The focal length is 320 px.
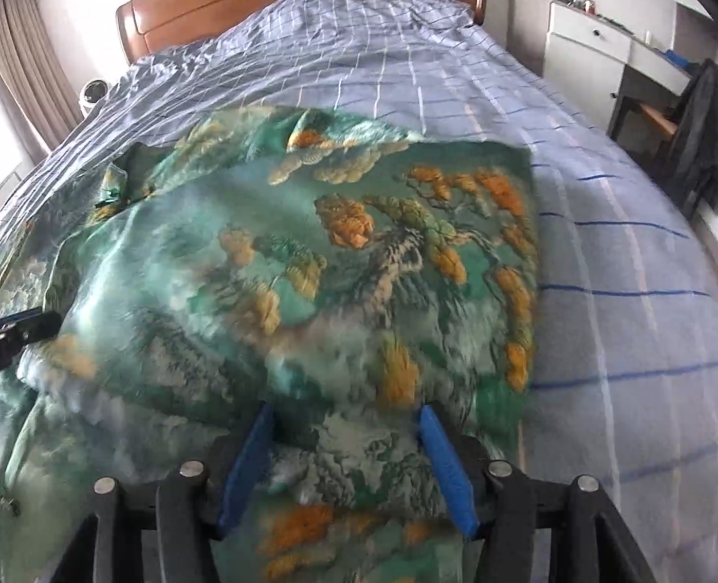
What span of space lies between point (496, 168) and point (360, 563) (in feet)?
0.594

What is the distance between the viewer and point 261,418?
9.1 cm

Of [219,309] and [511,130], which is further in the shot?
[511,130]

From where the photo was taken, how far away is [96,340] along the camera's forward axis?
0.120 m

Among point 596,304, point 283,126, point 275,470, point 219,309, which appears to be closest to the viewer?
point 275,470

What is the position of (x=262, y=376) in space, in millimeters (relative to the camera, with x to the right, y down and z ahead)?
(-34, 30, 106)

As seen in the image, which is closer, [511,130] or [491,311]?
[491,311]

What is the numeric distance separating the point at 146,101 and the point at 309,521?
38.95 inches

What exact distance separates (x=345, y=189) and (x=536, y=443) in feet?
0.452

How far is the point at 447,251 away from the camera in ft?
0.396

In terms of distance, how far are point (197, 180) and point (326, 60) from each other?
1.636 ft

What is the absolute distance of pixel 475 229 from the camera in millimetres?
126

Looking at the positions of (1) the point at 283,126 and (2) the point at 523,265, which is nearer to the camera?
(2) the point at 523,265

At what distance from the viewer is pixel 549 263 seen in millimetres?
154

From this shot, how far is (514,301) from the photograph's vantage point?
11.6cm

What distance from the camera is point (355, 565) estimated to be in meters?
0.077

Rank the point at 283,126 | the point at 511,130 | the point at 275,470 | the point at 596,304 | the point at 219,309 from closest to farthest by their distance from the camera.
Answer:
the point at 275,470 < the point at 219,309 < the point at 596,304 < the point at 283,126 < the point at 511,130

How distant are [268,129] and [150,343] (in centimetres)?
17.9

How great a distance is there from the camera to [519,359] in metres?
0.109

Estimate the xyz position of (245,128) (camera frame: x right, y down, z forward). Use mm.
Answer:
(-92, -139, 228)

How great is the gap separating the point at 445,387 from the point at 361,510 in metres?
0.052

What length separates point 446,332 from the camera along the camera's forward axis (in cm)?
10.9

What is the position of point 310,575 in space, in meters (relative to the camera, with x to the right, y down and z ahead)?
(-0.016, 0.096, 0.074)
